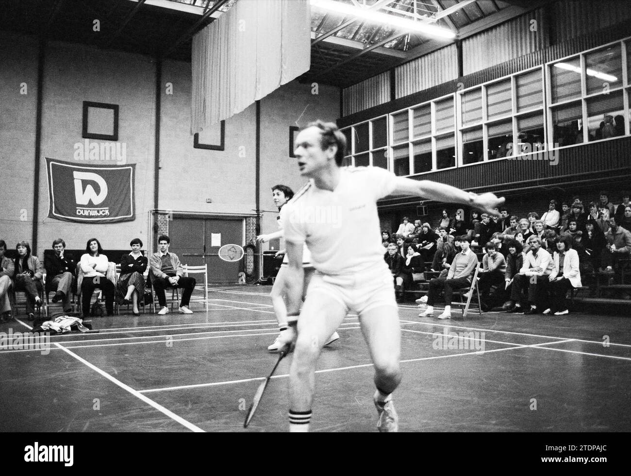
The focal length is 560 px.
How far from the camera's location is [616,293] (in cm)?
1148

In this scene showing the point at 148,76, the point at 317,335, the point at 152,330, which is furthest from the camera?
the point at 148,76

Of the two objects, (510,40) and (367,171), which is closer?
(367,171)

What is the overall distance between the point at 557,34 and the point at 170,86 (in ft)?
46.8

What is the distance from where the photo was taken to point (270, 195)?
24781 millimetres

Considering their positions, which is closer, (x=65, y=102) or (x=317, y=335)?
(x=317, y=335)

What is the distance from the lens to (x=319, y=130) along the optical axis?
9.74 ft

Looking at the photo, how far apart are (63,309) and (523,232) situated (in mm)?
10047

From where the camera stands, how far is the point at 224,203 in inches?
921

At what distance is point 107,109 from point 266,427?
65.1 feet

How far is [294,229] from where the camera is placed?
119 inches

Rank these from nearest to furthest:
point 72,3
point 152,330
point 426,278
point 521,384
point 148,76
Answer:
point 521,384, point 152,330, point 426,278, point 72,3, point 148,76

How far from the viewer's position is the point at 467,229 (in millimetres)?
18047

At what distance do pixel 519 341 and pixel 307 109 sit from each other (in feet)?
64.5

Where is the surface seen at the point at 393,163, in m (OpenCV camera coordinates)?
(3.11, -2.93, 22.03)

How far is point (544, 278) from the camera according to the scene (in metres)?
11.3

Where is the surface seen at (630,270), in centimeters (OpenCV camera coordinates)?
(647, 66, 1141)

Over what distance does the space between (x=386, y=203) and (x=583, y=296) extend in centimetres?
1085

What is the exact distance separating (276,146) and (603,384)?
21056 mm

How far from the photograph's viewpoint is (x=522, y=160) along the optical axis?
17.2 meters

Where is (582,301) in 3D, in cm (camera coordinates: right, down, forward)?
(543, 130, 1130)

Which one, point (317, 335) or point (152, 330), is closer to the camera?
point (317, 335)

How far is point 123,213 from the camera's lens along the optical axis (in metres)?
20.9
